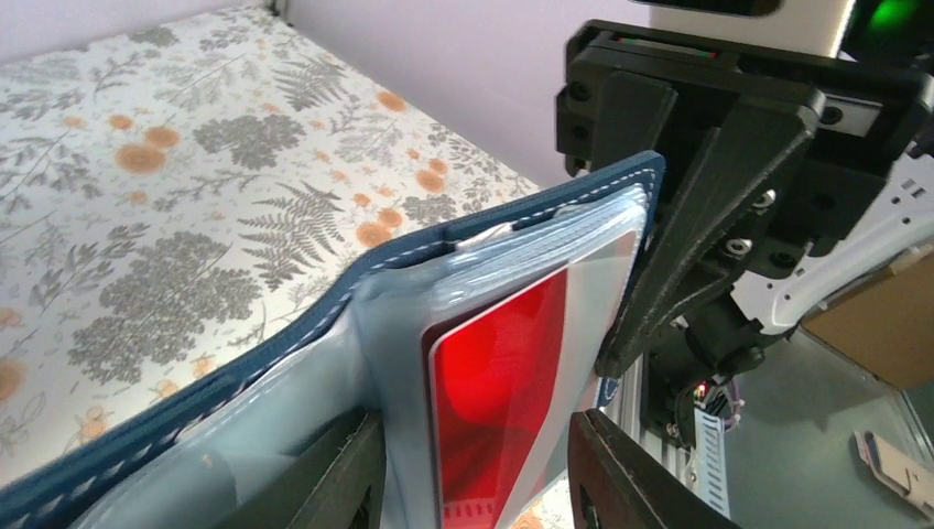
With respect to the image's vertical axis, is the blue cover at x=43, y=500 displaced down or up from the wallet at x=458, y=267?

down

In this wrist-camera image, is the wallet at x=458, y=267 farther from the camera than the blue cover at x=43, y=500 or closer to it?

farther

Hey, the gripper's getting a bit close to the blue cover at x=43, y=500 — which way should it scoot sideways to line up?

left

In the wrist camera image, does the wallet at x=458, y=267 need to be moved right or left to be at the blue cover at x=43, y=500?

left

